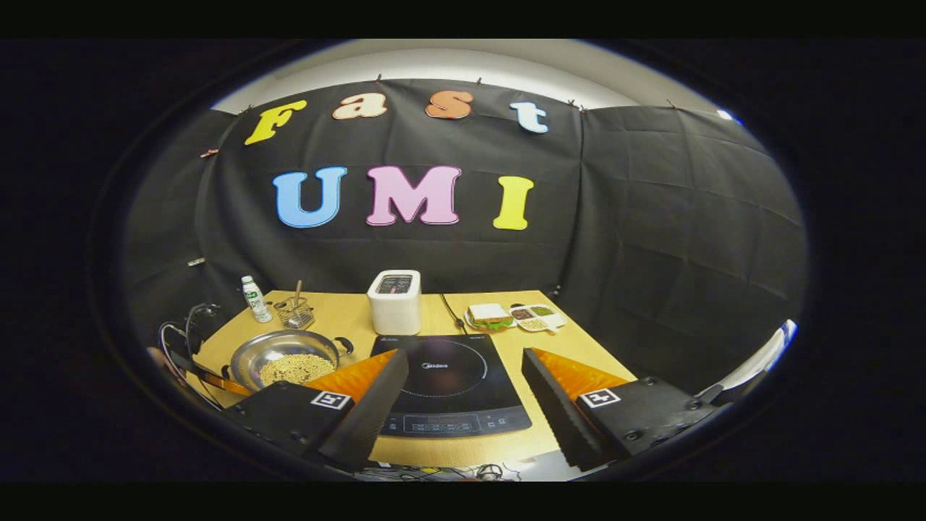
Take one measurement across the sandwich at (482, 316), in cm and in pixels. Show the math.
Real size ≈ 12.2 cm
Opposite edges: (467, 318), (510, 315)
Apparent size = √((510 − 467)² + (318 − 315)²) = 43 px
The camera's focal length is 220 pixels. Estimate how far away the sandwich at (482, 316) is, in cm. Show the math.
Distance from the camera = focal length × real size ÷ apparent size = 220 × 12.2 ÷ 43 = 62.4 cm
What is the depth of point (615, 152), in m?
0.67
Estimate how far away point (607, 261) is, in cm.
88.8
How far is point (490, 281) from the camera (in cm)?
107.4
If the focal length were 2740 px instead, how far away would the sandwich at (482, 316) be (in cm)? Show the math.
Distance from the camera = focal length × real size ÷ apparent size = 2740 × 12.2 ÷ 43 = 777.4 cm
